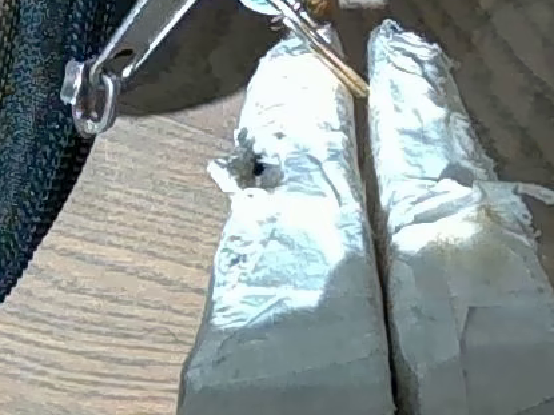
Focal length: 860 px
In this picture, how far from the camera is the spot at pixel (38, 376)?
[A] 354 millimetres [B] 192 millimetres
A
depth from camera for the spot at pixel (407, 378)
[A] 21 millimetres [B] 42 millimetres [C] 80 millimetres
C
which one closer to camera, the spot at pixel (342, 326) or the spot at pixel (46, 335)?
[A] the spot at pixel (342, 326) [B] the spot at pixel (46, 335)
A
